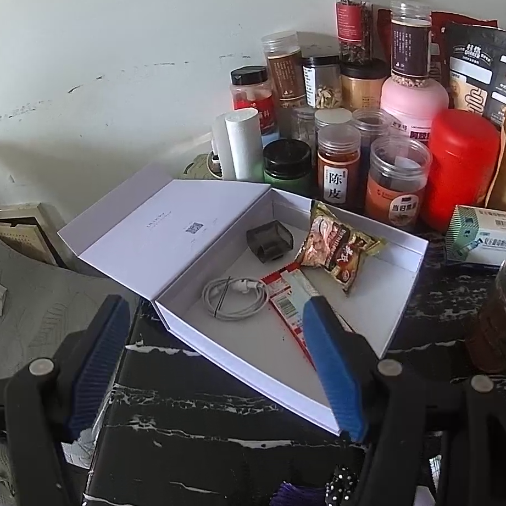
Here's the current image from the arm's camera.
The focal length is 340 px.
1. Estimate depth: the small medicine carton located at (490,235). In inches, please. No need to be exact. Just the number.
12
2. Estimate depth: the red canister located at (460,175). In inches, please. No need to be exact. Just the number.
14
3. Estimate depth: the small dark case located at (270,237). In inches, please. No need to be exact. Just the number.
17
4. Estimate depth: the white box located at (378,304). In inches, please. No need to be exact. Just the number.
14
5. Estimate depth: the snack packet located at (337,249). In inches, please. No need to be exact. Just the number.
15
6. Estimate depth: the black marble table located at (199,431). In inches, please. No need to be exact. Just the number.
11
